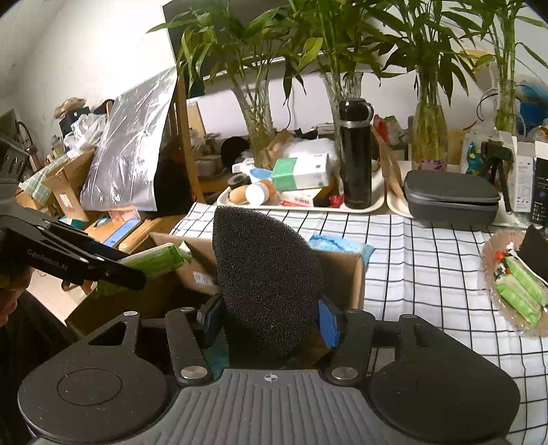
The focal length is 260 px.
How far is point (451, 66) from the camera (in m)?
0.398
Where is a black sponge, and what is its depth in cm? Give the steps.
Location: (267, 281)
Endpoints: (220, 291), (320, 276)
Apparent span = sqrt((320 - 220)**2 + (291 - 276)**2) = 101 px
True span ~ 4.9 cm
Distance from the camera = focal length * true span / apparent span = 260 * 4.9 / 101 = 12.6 cm
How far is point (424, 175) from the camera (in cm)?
47.1
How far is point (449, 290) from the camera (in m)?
0.323
